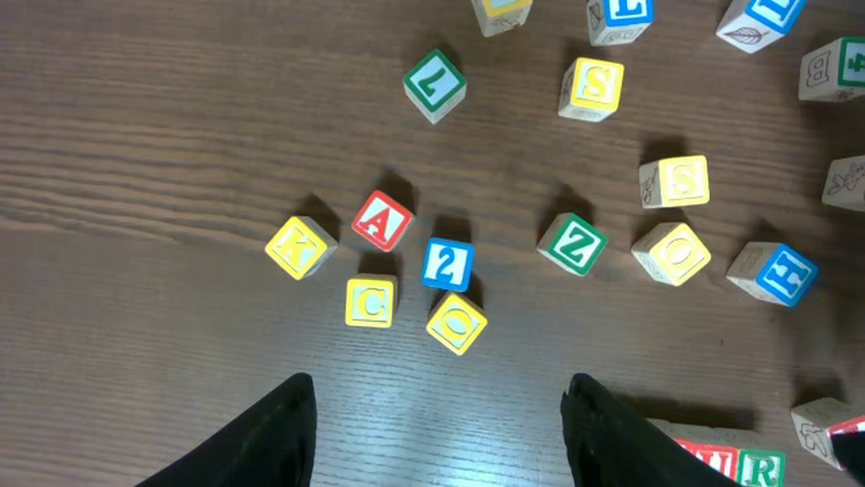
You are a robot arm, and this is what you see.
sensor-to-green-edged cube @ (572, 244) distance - 28 centimetres
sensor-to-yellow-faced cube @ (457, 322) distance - 28 centimetres
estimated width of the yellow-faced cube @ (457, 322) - 3 centimetres
